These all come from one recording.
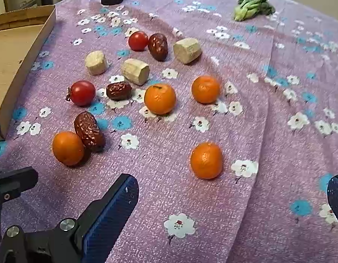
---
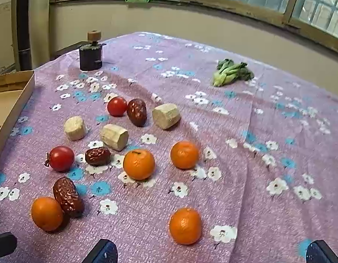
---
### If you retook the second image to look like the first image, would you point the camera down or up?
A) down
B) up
A

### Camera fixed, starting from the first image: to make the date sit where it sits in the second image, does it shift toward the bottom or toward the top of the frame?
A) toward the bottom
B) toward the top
A

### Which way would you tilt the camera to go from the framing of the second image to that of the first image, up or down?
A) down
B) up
A

